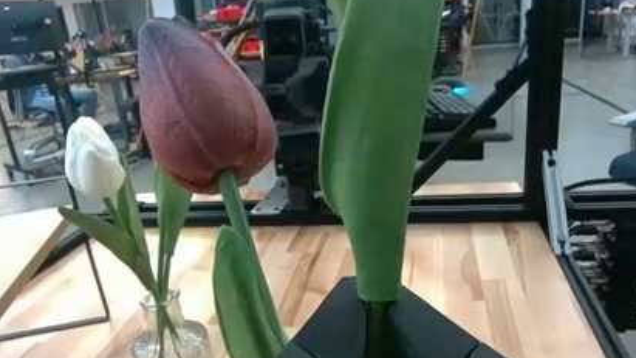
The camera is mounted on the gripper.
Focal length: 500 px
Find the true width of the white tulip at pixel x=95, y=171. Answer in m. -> 0.029 m
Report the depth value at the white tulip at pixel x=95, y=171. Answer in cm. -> 29.1 cm
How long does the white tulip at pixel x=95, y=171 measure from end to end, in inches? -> 1.8 in
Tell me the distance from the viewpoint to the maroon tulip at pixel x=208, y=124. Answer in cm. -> 12.1 cm
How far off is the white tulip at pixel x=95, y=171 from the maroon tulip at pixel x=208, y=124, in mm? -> 201 mm
